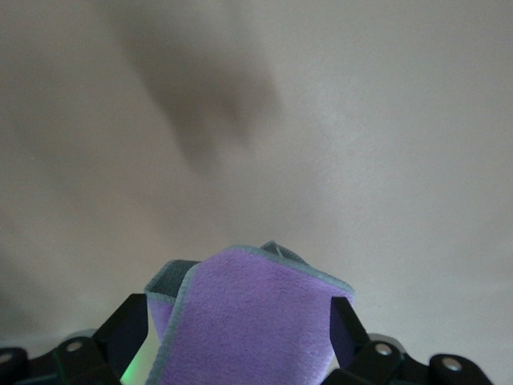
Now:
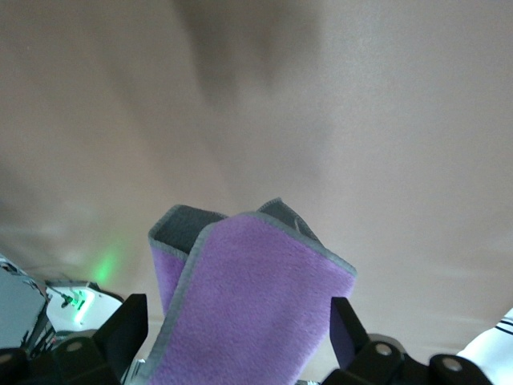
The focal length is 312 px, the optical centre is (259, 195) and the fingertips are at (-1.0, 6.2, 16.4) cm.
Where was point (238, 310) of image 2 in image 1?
[231, 339]
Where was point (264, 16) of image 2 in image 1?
[223, 87]
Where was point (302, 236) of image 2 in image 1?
[286, 259]
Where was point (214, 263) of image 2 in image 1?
[202, 298]
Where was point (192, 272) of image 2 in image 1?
[182, 309]
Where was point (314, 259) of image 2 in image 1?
[302, 280]
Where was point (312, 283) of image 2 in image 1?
[304, 303]
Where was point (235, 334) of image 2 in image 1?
[230, 363]
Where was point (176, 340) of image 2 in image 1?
[169, 374]
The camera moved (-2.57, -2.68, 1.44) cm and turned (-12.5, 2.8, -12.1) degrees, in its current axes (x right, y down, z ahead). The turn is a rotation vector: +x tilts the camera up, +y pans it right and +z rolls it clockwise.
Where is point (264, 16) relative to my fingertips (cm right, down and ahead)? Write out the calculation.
Match in image 1: (223, 87)
Lens distortion: small
Without the rotation = (223, 87) rotated by (12.5, -2.8, 12.1) degrees = (237, -5)
Shift in x = 237 - 264 = -27 px
Pixels from centre = 237 - 259 = -22 px
Depth = (focal length * move right - pixels from centre * move ahead) / shift = (312 * (-2.57) - (-22) * 1.44) / (-27) = (-801.84 - (-31.68)) / (-27) = -770.16 / (-27) = 28.5 cm
Right of the camera ≈ 0.5 cm
Down from the camera ≈ -16.6 cm
Offset = (right, down, depth) - fingertips = (0.5, -16.6, 28.5) - (-1.0, 6.2, 16.4) = (1.5, -22.8, 12.1) cm
Between the fingers? no
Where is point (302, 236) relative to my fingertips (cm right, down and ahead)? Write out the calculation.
Match in image 1: (286, 259)
Lens distortion: small
Without the rotation = (286, 259) rotated by (12.5, -2.8, 12.1) degrees = (264, 193)
Shift in y = 193 - 236 = -43 px
Pixels from centre = 193 - 195 = -2 px
Depth = (focal length * move down - pixels from centre * move ahead) / shift = (312 * (-2.68) - (-2) * 1.44) / (-43) = (-836.16 - (-2.88)) / (-43) = -833.28 / (-43) = 19.4 cm
Right of the camera = (x - centre x) * depth / focal length = (302 - 259) * 19.4 / 312 = 2.7 cm
Down from the camera = (y - centre y) * depth / focal length = (236 - 195) * 19.4 / 312 = 2.5 cm
Offset = (right, down, depth) - fingertips = (2.7, 2.5, 19.4) - (-1.0, 6.2, 16.4) = (3.7, -3.7, 3.0) cm
Between the fingers? no
